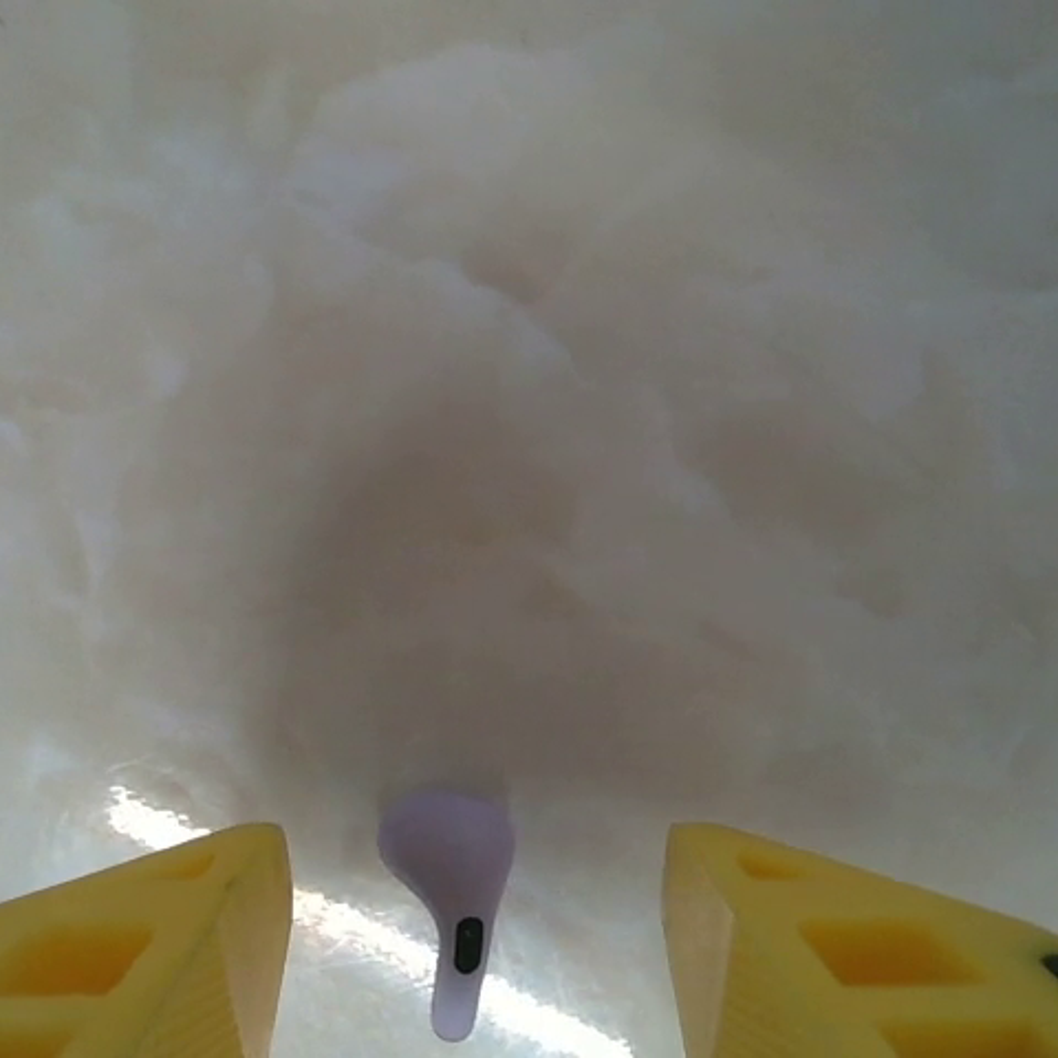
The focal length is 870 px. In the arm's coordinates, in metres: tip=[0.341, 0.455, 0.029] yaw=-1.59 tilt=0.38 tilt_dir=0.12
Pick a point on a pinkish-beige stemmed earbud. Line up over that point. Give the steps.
Pinkish-beige stemmed earbud: pixel (444, 843)
Going straight down, the gripper lands at: (482, 818)
Gap right in the image ≈ -0.004 m
Gap up in the image ≈ -0.002 m
Image right, in the arm's axes = (cos(yaw), sin(yaw)) = (cos(-1.59), sin(-1.59)) = (-0.019, -1.000)
Image up, in the arm's axes = (-sin(yaw), cos(yaw)) = (1.000, -0.019)
Move = gap right · image right + gap up · image up = -0.004 · (-0.019, -1.000) + (-0.002) · (1.000, -0.019) = (-0.002, 0.004) m
New position = tip + move = (0.341, 0.455) + (-0.002, 0.004) = (0.339, 0.459) m
Distance to move = √((-0.002)² + 0.004²) = 0.004 m
Lined up to begin with (within 0.02 m)? 0.004 < 0.02, so yes
